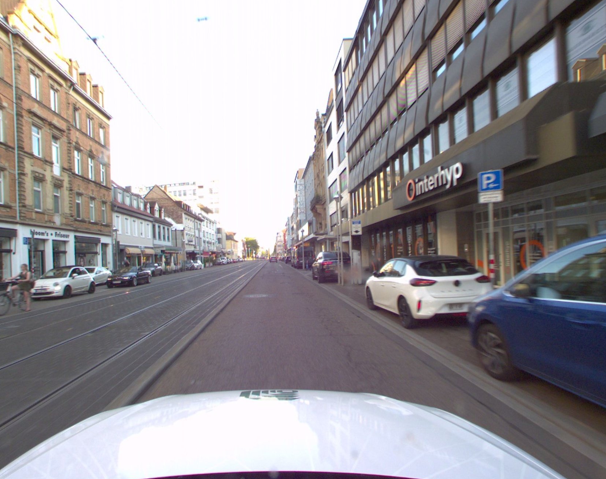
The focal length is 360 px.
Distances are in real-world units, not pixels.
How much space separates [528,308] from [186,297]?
11.7 metres

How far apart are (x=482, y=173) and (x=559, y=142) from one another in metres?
1.50

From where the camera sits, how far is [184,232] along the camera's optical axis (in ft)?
212

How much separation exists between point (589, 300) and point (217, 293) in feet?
42.2

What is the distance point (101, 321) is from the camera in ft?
26.9

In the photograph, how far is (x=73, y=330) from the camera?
281 inches

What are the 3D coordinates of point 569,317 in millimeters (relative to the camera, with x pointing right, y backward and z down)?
(2239, -3288, 665)

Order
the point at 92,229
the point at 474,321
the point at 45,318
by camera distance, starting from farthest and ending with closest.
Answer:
the point at 92,229, the point at 45,318, the point at 474,321

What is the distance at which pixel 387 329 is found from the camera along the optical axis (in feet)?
24.3

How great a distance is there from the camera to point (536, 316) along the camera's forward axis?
3.69 meters

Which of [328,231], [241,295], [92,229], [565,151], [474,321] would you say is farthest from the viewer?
[328,231]

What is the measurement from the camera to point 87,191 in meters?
30.1

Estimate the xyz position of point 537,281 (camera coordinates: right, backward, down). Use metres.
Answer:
(2.53, -4.21, 0.47)

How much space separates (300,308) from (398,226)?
11.5 metres

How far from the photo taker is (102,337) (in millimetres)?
6353

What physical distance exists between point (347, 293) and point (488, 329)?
9.58 m

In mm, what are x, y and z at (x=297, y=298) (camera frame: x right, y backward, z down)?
(-264, -12871, 2119)

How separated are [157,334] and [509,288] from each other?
5.80 m

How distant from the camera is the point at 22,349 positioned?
5547mm

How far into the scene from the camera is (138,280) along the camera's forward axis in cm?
2198

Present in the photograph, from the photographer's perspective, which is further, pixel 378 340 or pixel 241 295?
pixel 241 295

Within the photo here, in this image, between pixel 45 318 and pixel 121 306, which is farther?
pixel 121 306
